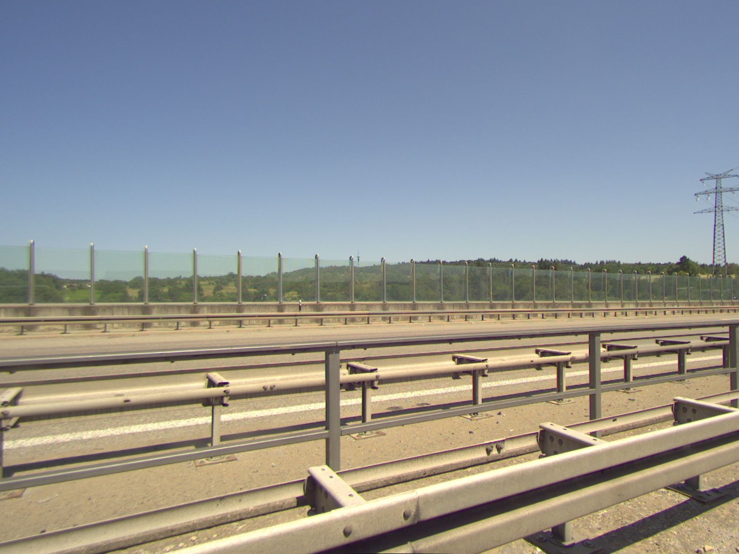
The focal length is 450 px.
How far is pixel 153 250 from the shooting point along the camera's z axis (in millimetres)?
21129

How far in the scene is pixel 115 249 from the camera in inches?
809

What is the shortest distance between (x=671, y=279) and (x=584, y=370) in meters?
39.4

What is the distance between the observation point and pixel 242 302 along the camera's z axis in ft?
74.5

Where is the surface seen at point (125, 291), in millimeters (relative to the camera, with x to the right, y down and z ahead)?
(-10611, 609, 20648)

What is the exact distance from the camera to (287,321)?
23.4 m

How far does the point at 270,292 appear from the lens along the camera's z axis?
23.6 metres

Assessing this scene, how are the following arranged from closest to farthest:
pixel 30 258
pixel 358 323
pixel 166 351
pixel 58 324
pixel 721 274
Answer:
pixel 30 258 < pixel 166 351 < pixel 58 324 < pixel 358 323 < pixel 721 274

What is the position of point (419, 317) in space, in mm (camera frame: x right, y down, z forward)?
(2955, 2298, 26394)

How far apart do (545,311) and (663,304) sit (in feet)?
42.5

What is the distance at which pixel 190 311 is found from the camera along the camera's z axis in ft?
67.4

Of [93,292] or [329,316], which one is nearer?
[93,292]

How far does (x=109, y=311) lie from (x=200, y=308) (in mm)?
3569

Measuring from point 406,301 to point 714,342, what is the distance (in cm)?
1990

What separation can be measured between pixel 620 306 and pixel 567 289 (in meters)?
4.79

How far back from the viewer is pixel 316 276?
2450 cm

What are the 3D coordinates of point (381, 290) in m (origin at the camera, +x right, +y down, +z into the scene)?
(0.72, 0.74, 26.14)

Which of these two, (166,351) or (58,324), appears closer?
(166,351)

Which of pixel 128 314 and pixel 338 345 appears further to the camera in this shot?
pixel 128 314

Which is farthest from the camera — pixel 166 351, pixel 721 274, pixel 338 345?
pixel 721 274

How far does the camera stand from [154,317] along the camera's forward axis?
19.9m

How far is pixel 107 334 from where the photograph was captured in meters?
18.0

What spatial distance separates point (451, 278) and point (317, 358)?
194ft
